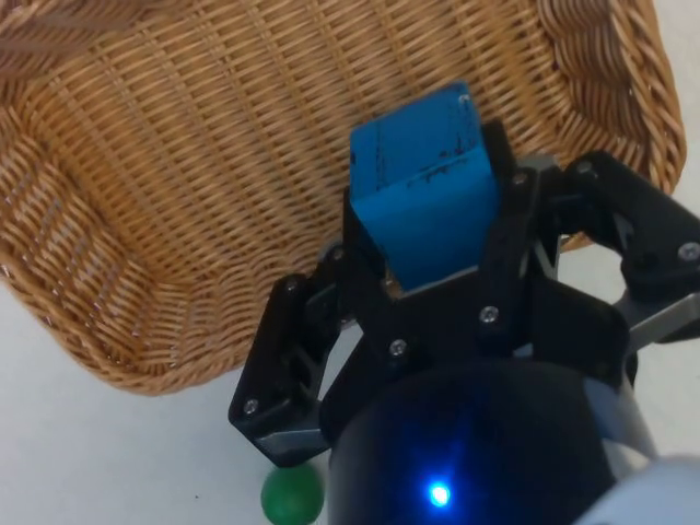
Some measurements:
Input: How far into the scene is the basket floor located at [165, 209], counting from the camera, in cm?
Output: I'd estimate 34.7 centimetres.
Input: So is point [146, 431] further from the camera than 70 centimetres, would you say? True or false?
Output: false
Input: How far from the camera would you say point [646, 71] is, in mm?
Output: 242 millimetres.
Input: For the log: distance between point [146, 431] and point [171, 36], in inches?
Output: ~10.8 inches
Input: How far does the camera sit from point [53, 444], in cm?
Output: That's 47.1 centimetres.
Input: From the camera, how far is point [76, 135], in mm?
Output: Approximately 327 millimetres.
